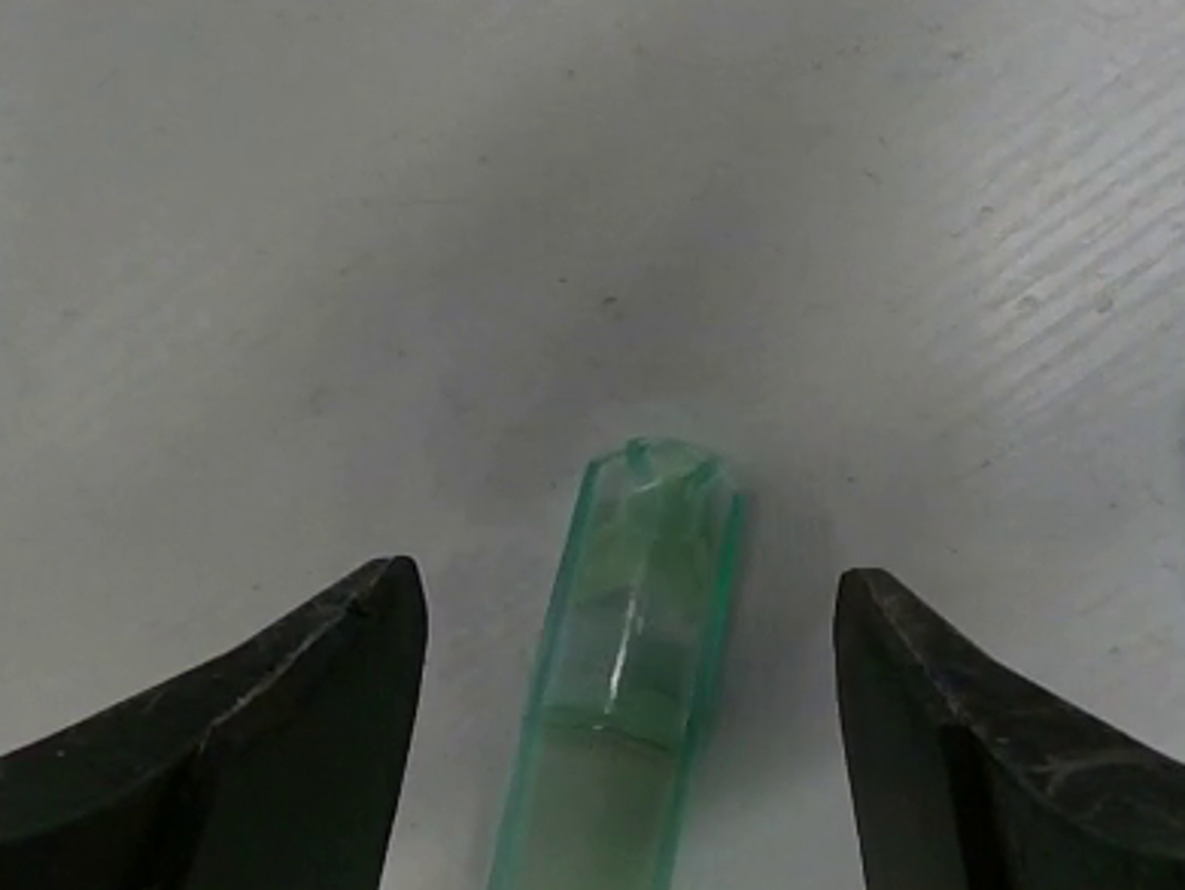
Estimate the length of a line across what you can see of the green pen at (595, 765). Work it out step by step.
Real span: about 2.3 cm
Endpoints: (522, 749), (685, 786)
Span in the image = sqrt((685 - 522)^2 + (786 - 749)^2) = 167 px
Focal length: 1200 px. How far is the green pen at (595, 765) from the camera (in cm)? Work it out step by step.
Distance from the camera = focal length * real span / span in the image = 1200 * 2.3 / 167 = 16.5 cm
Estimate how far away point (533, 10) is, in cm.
13.7
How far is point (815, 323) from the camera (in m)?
0.148
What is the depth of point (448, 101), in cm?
14.2
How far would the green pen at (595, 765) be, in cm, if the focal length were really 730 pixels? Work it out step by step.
Distance from the camera = focal length * real span / span in the image = 730 * 2.3 / 167 = 10.1 cm
